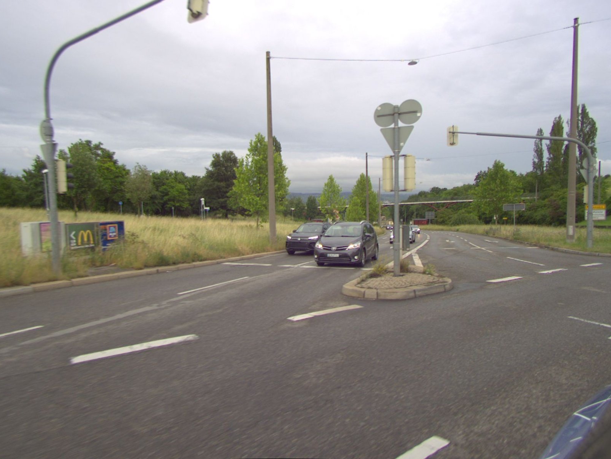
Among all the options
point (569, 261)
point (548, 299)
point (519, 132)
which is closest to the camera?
point (548, 299)

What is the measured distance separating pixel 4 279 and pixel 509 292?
11.1 m

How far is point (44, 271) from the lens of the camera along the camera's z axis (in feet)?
30.4

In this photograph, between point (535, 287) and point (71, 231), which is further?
point (71, 231)

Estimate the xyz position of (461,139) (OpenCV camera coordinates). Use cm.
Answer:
(788, -439, 1976)

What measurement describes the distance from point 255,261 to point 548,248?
1570 cm

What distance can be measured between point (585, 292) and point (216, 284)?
8.21 metres

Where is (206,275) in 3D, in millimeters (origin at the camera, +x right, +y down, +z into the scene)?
(-2979, 1313, 11221)

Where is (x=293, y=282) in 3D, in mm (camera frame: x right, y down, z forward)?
(-332, 1298, 9712)

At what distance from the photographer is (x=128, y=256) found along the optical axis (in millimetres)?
11931

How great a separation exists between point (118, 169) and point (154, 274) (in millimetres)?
53679

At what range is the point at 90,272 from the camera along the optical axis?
10474 millimetres

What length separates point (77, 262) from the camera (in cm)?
990

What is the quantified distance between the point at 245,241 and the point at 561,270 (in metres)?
13.4

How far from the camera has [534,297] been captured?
773cm

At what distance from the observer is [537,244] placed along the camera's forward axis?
23.7m

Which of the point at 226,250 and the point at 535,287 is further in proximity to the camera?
the point at 226,250

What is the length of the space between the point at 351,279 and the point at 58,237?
7827 mm

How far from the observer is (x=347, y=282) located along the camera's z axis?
866cm

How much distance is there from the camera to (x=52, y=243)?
969 cm

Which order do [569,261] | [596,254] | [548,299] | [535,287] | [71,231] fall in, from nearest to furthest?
[548,299]
[535,287]
[71,231]
[569,261]
[596,254]

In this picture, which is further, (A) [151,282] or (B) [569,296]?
(A) [151,282]

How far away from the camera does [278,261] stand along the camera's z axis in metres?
15.0
